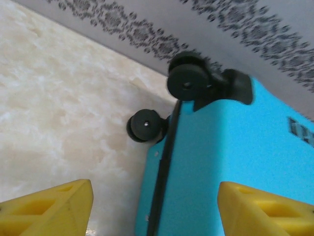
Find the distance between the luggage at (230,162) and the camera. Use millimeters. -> 187 millimeters
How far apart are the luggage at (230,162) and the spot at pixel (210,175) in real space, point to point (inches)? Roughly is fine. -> 1 inch
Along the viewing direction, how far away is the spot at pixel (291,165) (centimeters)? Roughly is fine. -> 24 centimeters
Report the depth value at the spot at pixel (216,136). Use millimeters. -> 208 millimeters
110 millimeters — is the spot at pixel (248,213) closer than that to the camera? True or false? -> true
